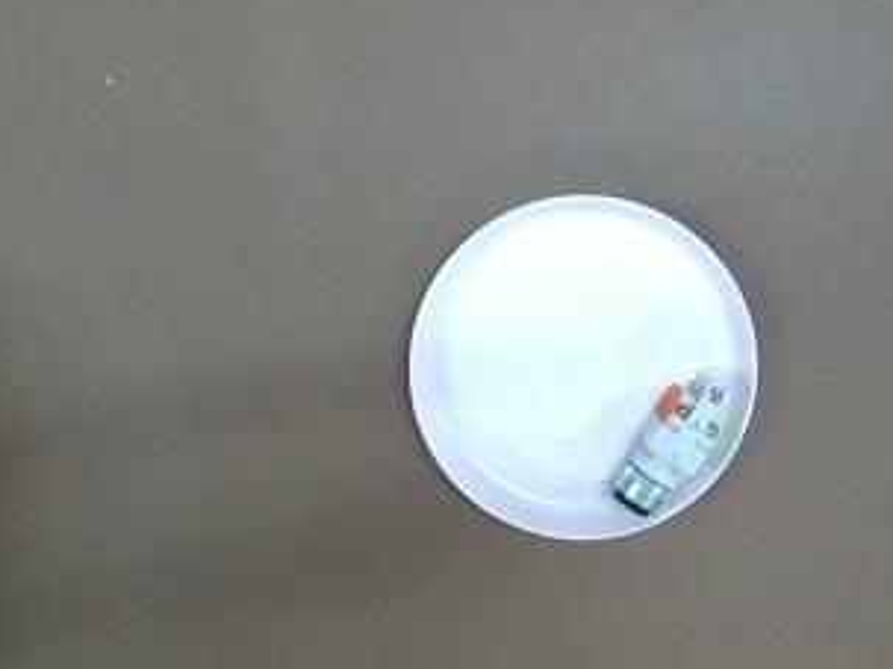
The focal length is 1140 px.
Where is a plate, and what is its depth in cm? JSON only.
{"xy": [576, 307], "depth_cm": 61.7}
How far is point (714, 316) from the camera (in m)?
0.615
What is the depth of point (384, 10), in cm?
60.7
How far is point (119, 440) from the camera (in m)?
0.632
